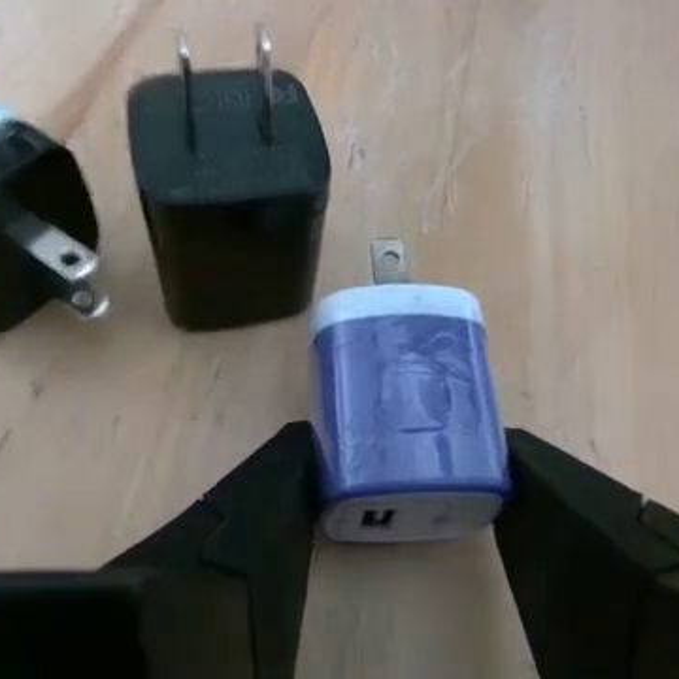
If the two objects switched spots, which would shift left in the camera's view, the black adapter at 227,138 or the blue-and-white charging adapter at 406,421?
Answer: The blue-and-white charging adapter.
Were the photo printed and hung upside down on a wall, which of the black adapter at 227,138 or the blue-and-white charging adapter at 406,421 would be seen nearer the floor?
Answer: The black adapter.
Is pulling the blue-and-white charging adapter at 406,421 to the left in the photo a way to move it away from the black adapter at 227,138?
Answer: No.
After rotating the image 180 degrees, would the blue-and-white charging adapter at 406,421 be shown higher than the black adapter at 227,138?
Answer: Yes.
